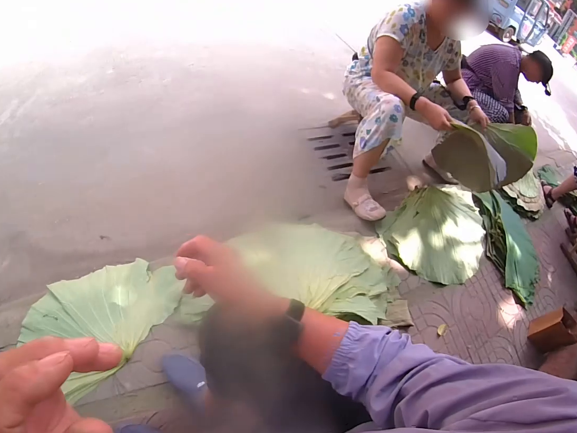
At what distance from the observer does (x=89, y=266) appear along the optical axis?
929mm

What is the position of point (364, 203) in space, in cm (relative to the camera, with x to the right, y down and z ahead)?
(29.0, -5.3, 121.5)

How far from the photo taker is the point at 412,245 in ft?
3.82

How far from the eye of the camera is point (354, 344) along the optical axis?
14.90 inches

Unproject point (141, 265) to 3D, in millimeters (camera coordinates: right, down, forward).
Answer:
(-457, 151, 929)

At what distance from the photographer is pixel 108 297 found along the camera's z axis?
0.84 metres

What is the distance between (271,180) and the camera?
1.32 m

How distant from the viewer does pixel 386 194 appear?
4.552 ft

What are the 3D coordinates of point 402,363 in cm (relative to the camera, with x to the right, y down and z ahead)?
(14.5, 17.3, 35.0)

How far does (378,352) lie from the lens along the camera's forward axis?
1.210ft

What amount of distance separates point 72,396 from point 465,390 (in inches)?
35.38

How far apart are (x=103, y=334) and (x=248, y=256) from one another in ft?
1.59

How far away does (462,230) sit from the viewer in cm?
128.6

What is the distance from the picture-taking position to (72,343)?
0.396 feet
